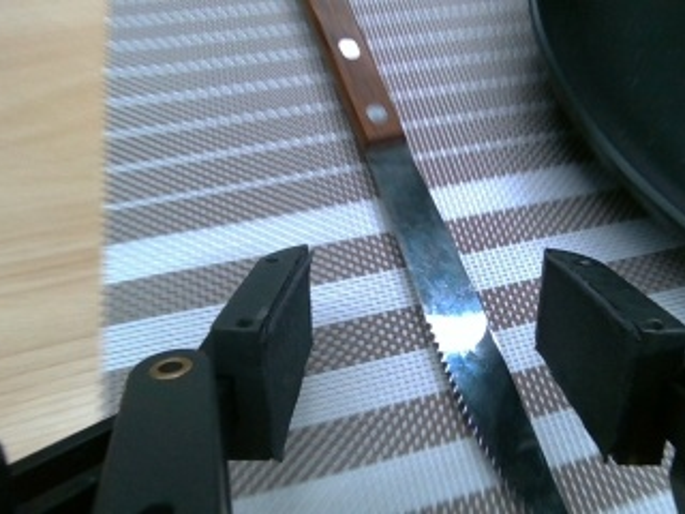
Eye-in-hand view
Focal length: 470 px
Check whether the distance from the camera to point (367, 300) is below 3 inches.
No

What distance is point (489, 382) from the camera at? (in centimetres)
10.7 centimetres

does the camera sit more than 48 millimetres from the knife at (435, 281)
Yes

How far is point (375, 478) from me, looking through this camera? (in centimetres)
10.2 centimetres

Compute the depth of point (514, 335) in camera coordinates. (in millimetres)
115 millimetres

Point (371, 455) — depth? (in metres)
0.104 metres

